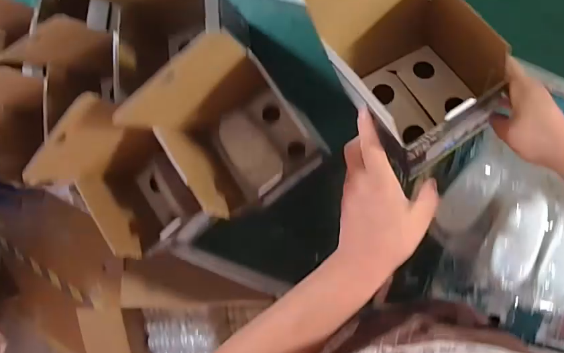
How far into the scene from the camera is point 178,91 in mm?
376

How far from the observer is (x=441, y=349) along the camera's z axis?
269 millimetres

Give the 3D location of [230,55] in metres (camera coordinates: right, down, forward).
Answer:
(-0.053, -0.114, 0.382)

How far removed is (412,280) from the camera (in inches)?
20.48

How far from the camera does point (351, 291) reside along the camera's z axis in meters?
0.355

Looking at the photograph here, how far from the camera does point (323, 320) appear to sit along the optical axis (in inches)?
13.50

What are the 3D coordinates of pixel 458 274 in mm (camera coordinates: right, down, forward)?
(231, 130, 502)

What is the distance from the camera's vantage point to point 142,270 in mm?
1008

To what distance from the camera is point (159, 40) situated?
0.565 m

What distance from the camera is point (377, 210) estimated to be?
0.363 metres

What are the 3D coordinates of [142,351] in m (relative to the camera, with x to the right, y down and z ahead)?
(-0.416, 0.468, 1.044)

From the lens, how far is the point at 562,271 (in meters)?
0.371
